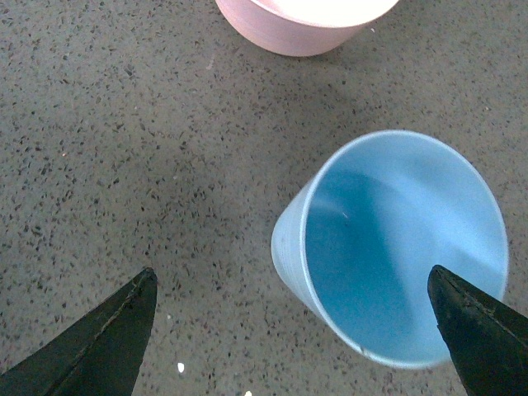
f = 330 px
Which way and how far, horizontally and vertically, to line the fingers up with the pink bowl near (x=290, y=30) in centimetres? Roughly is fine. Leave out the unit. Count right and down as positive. [0, -6]
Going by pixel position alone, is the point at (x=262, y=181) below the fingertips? no
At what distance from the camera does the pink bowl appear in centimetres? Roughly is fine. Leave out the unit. 16
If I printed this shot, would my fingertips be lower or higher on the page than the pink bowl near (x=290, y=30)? lower
